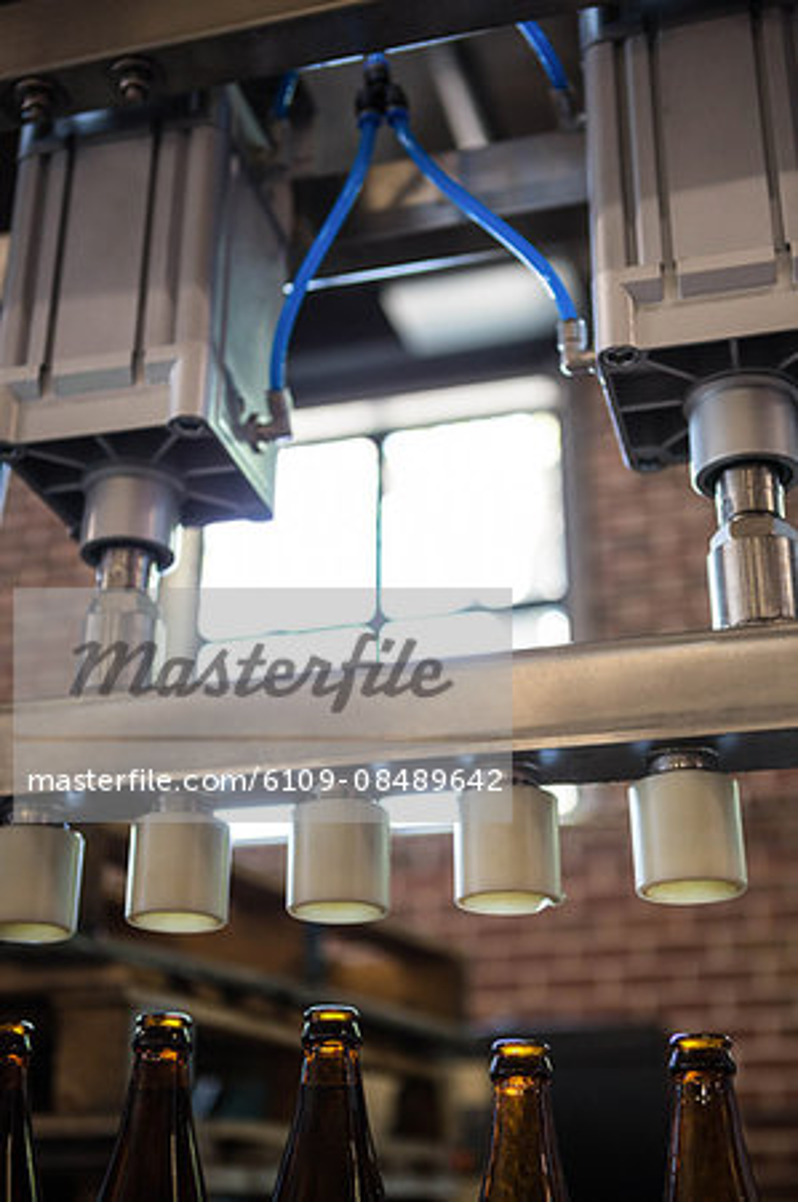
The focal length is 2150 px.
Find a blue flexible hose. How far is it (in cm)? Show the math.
Location: (321, 249)
Opposite edges: (270, 385), (377, 116)
Size in pixels = √((377 − 270)² + (385 − 116)²) = 289 px
Real size ≈ 13.9 cm
Depth = focal length × real size ÷ size in pixels = 2150 × 13.9 ÷ 289 = 103.4 cm
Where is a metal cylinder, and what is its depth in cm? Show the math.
Location: (687, 834)
Opposite edges: (676, 757), (697, 904)
Size in pixels = √((697 − 676)² + (904 − 757)²) = 148 px
Real size ≈ 5.9 cm
Depth = focal length × real size ÷ size in pixels = 2150 × 5.9 ÷ 148 = 85.7 cm
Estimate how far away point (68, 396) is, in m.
0.964
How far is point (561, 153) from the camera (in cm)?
104.7
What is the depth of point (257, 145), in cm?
106.0
